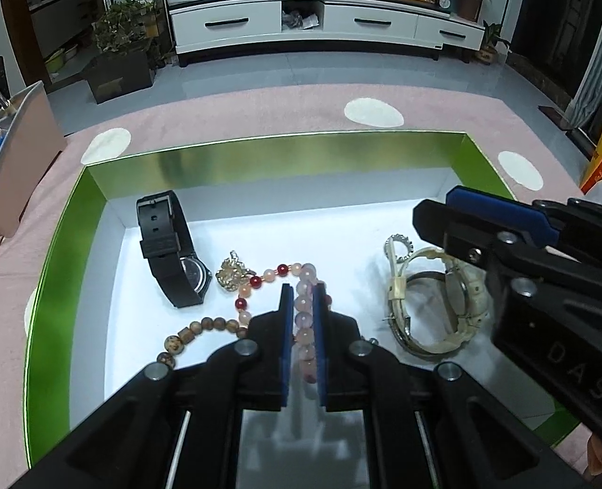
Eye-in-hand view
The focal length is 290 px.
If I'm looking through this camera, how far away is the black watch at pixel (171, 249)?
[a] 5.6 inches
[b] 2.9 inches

a

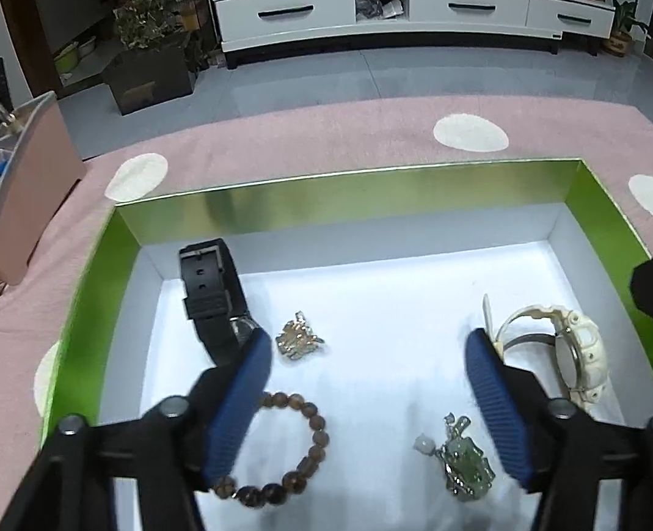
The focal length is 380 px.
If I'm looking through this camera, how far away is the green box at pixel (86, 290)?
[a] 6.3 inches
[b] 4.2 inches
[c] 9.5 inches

a

